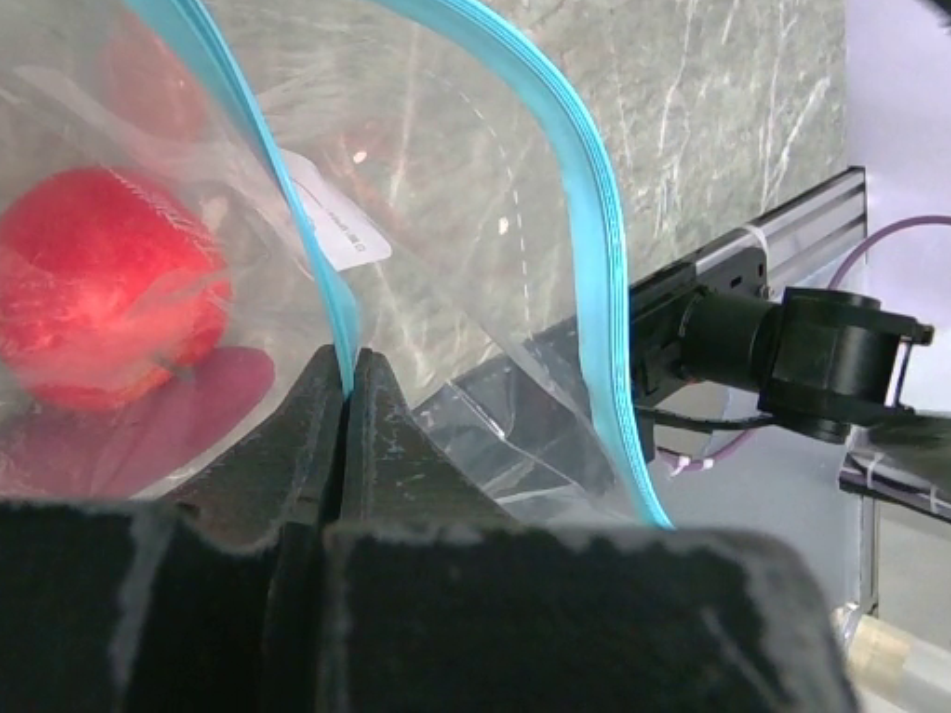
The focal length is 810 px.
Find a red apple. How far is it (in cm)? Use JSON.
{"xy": [105, 285], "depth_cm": 23.8}
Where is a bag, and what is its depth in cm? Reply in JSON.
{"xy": [0, 267], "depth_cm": 24.3}
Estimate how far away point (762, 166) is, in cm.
61.9
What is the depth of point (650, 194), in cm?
53.6
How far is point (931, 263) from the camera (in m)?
0.70
